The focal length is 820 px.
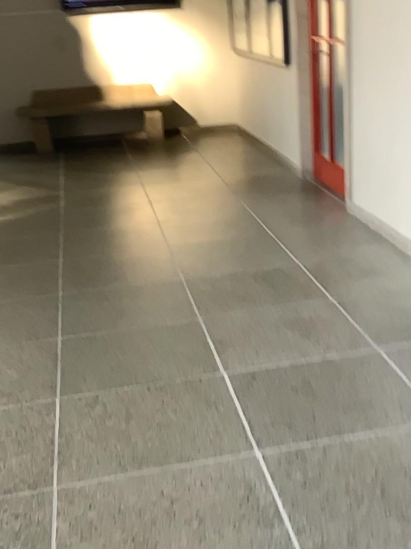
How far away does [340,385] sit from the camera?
3243 mm

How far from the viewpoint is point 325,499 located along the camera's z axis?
8.20 feet

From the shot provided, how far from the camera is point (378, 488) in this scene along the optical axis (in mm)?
2533

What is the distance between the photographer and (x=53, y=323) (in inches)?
165

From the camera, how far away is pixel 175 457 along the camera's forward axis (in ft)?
9.26

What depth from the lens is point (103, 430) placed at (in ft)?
10.0

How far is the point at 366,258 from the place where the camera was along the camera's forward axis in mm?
4776

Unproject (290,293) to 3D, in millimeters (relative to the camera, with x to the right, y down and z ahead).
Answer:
(450, 99, 4308)

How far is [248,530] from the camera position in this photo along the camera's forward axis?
239 centimetres

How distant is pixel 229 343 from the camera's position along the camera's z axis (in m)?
3.75
